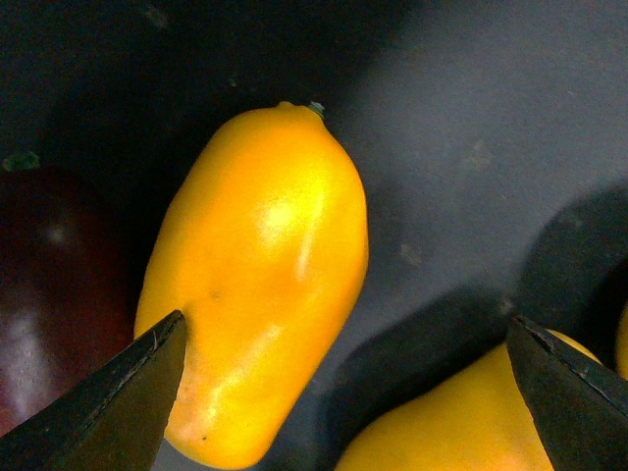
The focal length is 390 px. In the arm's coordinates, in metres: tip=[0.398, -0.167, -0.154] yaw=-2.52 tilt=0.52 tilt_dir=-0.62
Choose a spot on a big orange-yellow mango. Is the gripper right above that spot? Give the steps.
Big orange-yellow mango: at (260, 255)
Spot straight below the gripper: (347, 322)
Gap right in the picture ≈ -0.021 m
Gap up in the picture ≈ 0.019 m
Picture right, in the arm's axes = (cos(yaw), sin(yaw)) = (cos(-2.52), sin(-2.52)) = (-0.813, -0.582)
Picture up, in the arm's axes = (-sin(yaw), cos(yaw)) = (0.582, -0.813)
Move = gap right * picture right + gap up * picture up = -0.021 * (-0.813, -0.582) + 0.019 * (0.582, -0.813) = (0.028, -0.003) m
Goal = tip + move = (0.398, -0.167) + (0.028, -0.003) = (0.426, -0.170) m
Length of the move = sqrt(0.028^2 + (-0.003)^2) = 0.028 m
Lined up (within 0.02 m)? 0.028 >= 0.02, so no
